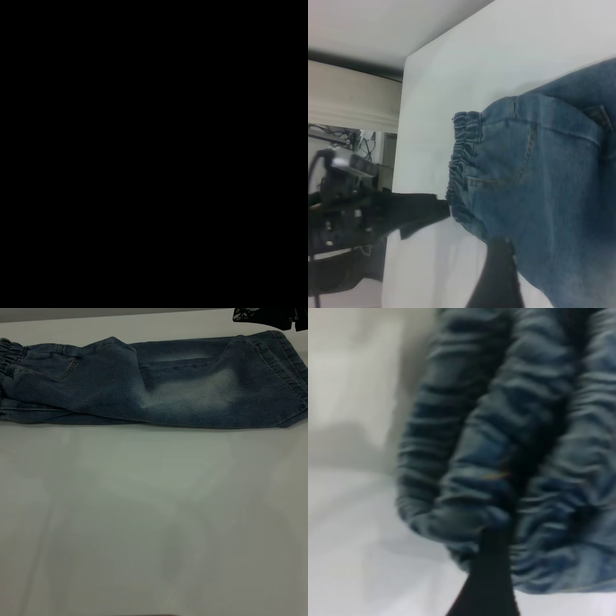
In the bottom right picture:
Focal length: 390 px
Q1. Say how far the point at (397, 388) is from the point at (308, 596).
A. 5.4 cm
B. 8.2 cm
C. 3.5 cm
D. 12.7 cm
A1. D

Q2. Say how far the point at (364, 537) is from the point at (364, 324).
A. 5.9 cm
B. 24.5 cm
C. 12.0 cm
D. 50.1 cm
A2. C

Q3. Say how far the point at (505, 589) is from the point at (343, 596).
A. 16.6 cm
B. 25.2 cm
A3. A

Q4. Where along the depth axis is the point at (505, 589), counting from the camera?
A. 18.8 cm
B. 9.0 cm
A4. B

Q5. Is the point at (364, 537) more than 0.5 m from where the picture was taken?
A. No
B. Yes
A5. A

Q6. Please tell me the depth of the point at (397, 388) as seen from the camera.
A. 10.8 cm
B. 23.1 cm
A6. B

